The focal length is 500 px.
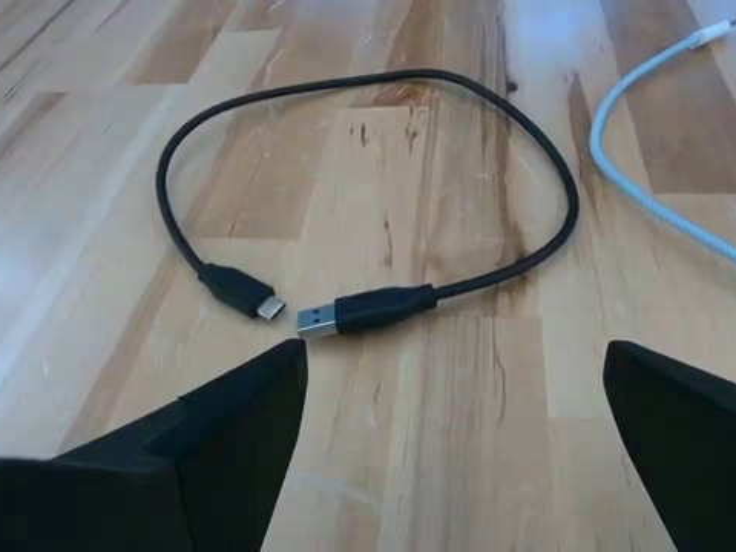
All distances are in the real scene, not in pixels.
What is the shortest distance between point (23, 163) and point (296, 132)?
13.6 centimetres

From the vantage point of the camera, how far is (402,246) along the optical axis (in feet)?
0.603

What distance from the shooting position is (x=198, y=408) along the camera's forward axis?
0.238 ft

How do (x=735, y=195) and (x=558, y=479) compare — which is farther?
(x=735, y=195)

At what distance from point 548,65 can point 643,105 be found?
0.051 meters

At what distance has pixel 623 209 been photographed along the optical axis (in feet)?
0.589

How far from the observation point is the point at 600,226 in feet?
0.579

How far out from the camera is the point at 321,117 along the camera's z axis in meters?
0.238

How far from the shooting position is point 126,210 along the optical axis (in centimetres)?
21.8

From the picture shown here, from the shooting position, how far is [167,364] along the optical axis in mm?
168

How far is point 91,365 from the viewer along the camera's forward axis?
172mm

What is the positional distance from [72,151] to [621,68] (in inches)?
10.63

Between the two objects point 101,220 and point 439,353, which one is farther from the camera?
point 101,220

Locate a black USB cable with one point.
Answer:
[384, 308]

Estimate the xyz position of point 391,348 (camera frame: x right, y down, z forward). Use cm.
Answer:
(0.8, 2.3, 15.9)

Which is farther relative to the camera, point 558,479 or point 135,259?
point 135,259

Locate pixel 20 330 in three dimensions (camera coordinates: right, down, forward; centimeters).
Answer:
(-12.5, 2.0, 18.6)

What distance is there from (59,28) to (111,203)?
0.203 meters
